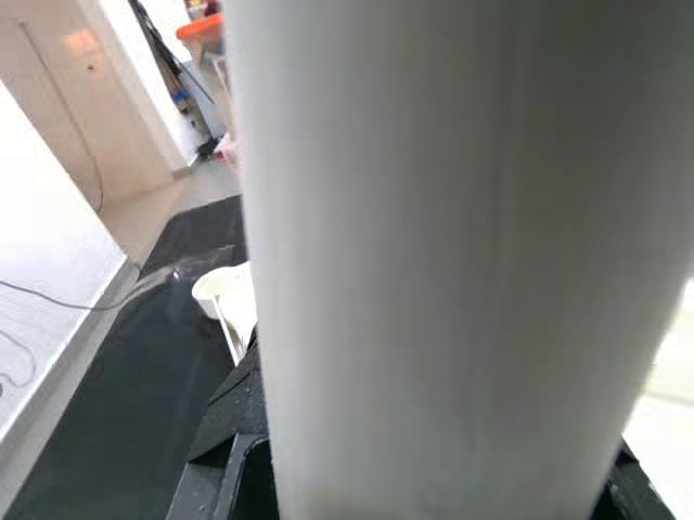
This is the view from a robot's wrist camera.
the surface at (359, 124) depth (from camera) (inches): 2
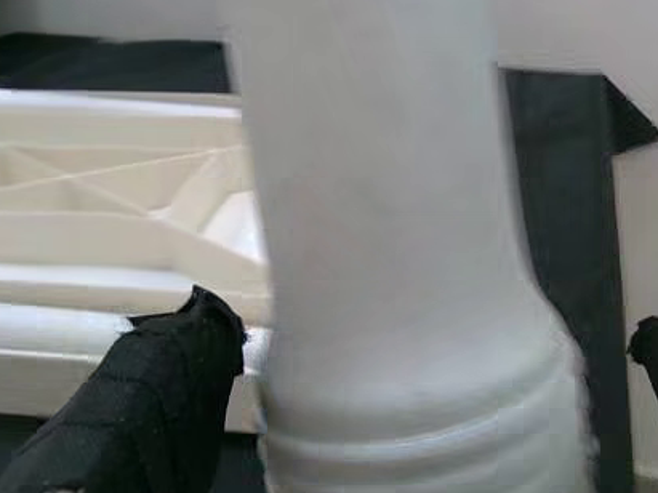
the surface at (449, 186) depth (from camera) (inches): 3
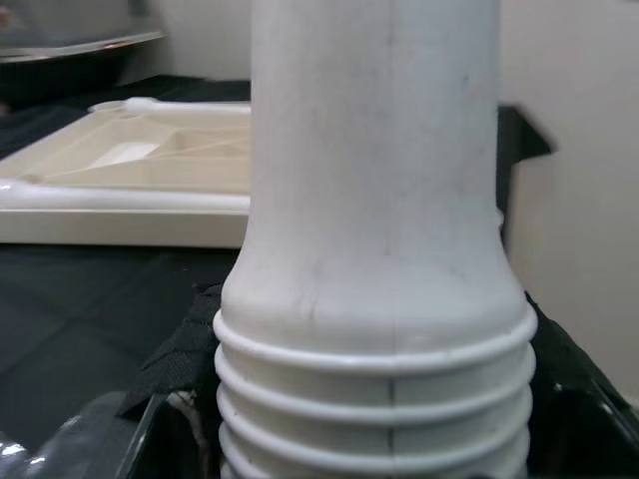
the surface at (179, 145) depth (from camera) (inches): 20
